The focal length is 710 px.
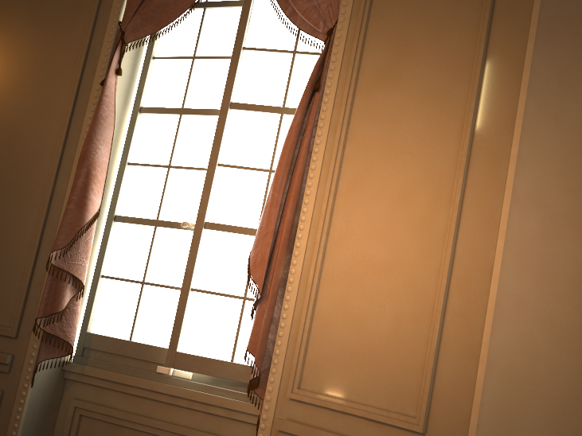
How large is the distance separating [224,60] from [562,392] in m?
2.47

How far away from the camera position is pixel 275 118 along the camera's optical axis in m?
3.53

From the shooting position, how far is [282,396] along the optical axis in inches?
114

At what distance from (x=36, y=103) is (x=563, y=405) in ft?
9.96

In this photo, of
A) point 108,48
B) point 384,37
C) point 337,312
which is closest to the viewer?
point 337,312

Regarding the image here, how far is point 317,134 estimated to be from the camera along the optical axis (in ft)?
10.3

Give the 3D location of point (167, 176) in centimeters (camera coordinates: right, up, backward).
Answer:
(-65, 22, -383)

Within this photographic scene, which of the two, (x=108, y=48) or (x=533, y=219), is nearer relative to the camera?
(x=533, y=219)

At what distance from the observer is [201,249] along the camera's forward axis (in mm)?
3491

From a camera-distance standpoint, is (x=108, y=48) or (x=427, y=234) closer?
(x=427, y=234)

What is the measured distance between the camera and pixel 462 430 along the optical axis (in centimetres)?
224

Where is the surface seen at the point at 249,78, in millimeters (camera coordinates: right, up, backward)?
(-205, 703, -3620)

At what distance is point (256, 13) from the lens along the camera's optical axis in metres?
3.69

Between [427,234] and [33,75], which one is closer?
[427,234]

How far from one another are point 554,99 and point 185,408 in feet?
7.25

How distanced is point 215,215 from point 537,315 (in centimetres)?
173

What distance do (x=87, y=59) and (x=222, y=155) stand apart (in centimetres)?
96

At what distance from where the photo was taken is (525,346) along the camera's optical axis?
2282 mm

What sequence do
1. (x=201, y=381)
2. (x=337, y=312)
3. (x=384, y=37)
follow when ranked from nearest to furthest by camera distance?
(x=337, y=312) → (x=384, y=37) → (x=201, y=381)

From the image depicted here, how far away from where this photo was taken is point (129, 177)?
3.96 m

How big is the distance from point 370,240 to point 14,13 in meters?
2.49

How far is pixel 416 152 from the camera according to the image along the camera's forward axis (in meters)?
2.74

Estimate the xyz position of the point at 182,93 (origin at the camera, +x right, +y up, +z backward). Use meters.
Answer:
(-0.58, 0.67, -3.92)
